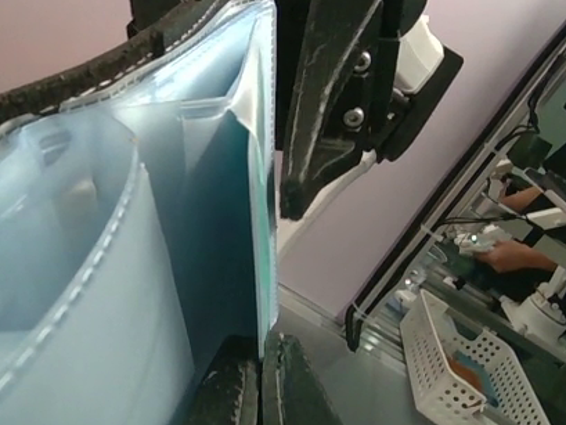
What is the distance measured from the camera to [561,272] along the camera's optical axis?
1296mm

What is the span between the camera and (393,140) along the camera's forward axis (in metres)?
0.541

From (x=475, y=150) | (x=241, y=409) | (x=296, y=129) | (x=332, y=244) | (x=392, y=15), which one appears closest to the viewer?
(x=241, y=409)

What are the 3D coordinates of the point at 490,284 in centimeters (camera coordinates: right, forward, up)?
(54.6, 147.2, -18.8)

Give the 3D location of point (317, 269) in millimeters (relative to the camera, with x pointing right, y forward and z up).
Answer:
(56, 913, -93)

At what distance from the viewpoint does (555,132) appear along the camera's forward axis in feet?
2.441

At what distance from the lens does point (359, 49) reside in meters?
0.164

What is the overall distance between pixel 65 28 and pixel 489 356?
0.947m

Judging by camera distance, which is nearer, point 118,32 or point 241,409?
point 241,409

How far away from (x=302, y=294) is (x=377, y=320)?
168 mm

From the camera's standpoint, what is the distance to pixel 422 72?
496 millimetres

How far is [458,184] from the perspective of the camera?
0.818m

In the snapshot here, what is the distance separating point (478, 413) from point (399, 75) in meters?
0.557

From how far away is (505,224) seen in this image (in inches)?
32.66

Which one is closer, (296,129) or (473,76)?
(296,129)

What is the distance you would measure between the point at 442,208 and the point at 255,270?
2.516 feet

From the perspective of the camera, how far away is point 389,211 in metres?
0.865

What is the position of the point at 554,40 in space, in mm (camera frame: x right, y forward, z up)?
(376, 749, 238)

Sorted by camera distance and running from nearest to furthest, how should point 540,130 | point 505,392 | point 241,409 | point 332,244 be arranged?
point 241,409 < point 540,130 < point 332,244 < point 505,392

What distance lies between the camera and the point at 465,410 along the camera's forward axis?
2.656 feet

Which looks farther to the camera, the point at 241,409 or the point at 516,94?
the point at 516,94

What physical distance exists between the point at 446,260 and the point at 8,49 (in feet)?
3.652

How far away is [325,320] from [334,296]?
0.141 ft
